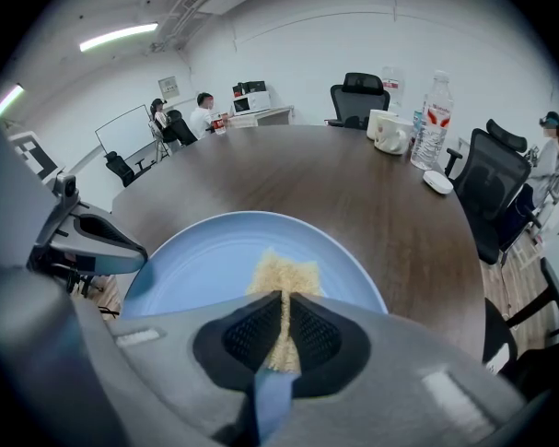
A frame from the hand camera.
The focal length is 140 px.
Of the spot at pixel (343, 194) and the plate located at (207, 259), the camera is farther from the spot at pixel (343, 194).
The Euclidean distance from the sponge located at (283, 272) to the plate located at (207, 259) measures 9.7 cm.
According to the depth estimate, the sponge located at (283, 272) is 12.3 cm from the camera.
